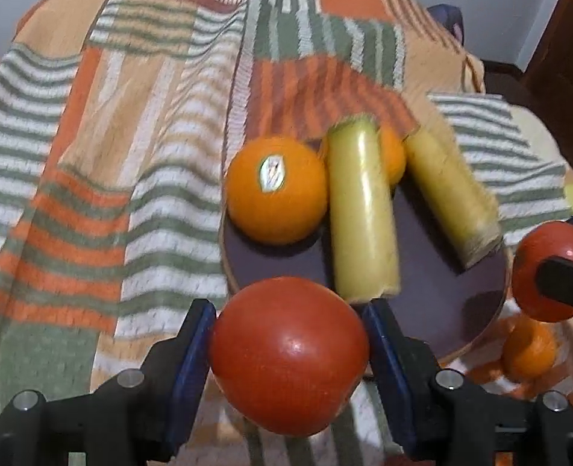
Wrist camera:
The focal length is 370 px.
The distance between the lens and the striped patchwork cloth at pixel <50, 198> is 20.9 cm.
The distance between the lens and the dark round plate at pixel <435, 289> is 22.3 cm.
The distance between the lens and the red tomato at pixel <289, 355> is 9.0 cm.
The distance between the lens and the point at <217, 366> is 9.8 cm.
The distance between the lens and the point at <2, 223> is 21.2 cm.
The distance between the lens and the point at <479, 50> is 164.1 cm.
